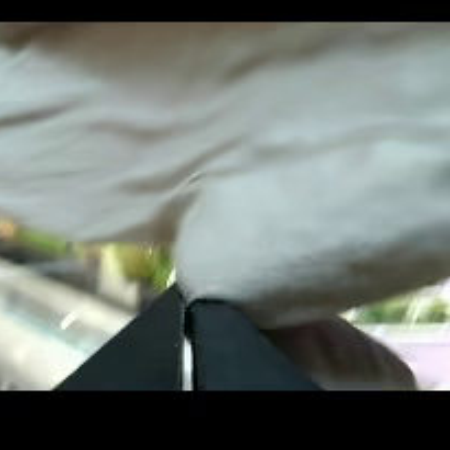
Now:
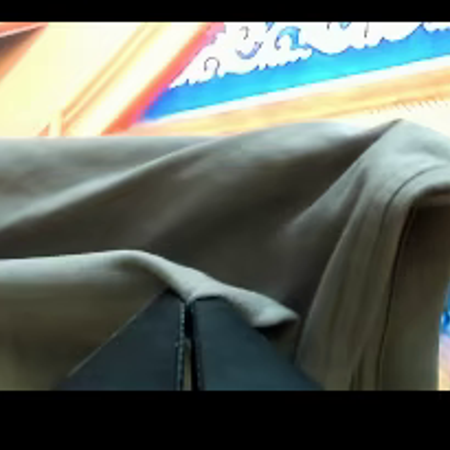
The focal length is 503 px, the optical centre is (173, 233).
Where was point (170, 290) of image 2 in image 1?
on the gripper
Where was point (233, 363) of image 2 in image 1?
on the gripper
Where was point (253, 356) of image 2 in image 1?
on the gripper
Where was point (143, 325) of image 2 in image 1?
on the gripper
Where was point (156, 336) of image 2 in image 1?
on the gripper
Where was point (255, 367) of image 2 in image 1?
on the gripper
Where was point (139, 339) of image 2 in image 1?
on the gripper
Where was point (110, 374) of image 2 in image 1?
on the gripper
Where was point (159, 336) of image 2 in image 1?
on the gripper
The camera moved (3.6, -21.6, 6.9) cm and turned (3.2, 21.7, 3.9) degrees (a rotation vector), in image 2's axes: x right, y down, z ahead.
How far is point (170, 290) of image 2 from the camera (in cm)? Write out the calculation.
Match in image 1: it moves with the camera, so can't triangulate
Estimated depth ≈ 15.4 cm
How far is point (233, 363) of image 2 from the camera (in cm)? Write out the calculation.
Match in image 1: it moves with the camera, so can't triangulate
Estimated depth ≈ 10.9 cm
